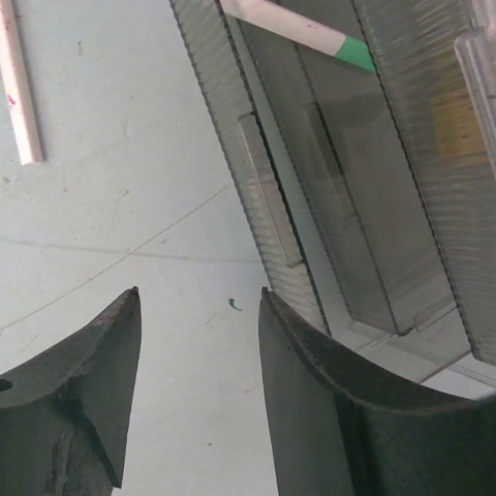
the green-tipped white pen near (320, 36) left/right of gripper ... right
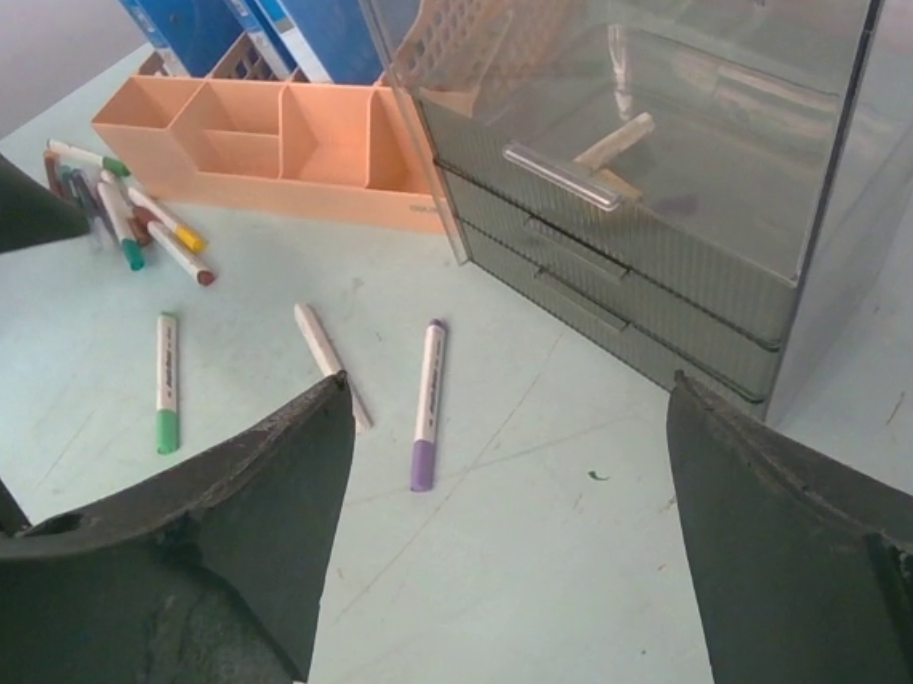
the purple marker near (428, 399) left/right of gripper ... left
